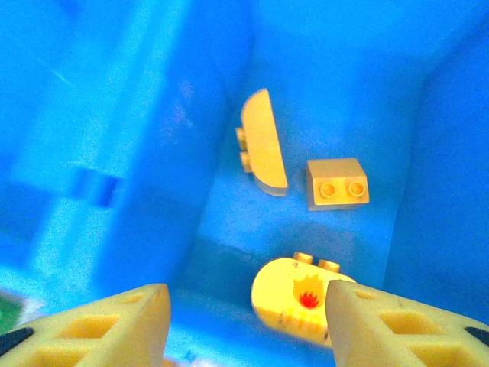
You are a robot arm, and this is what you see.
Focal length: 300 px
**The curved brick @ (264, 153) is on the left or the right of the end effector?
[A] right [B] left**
A

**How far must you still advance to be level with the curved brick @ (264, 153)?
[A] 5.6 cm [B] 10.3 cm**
B

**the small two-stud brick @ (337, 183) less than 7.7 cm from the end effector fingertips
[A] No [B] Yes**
A

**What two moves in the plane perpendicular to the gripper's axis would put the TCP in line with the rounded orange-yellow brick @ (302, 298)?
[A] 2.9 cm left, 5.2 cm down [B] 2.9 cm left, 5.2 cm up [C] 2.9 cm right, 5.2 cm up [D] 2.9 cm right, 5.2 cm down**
D

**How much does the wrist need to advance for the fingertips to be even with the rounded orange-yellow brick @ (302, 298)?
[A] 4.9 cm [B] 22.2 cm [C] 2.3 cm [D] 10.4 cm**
A

